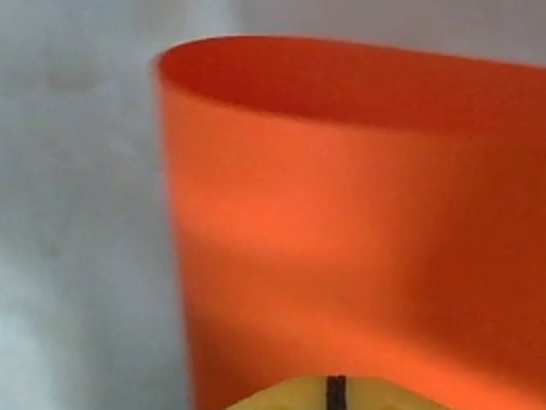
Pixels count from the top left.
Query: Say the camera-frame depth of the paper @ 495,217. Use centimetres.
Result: It's about 10.2 centimetres away.
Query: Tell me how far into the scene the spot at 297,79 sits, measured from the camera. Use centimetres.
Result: About 12.3 centimetres from the camera.
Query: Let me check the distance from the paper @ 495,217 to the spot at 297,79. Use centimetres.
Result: ~4.0 centimetres
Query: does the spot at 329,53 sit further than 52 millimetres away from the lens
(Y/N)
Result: Y.
